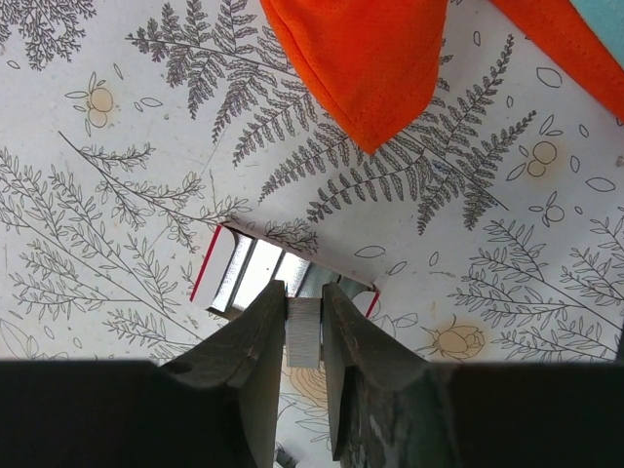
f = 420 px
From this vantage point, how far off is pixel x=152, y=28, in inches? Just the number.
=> 6.5
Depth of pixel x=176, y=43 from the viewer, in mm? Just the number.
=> 165
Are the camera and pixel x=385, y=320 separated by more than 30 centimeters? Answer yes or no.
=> No.
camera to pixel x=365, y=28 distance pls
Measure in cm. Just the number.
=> 14.3
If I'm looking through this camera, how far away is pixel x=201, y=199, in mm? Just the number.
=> 180
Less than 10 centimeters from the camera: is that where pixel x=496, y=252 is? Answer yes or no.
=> No.
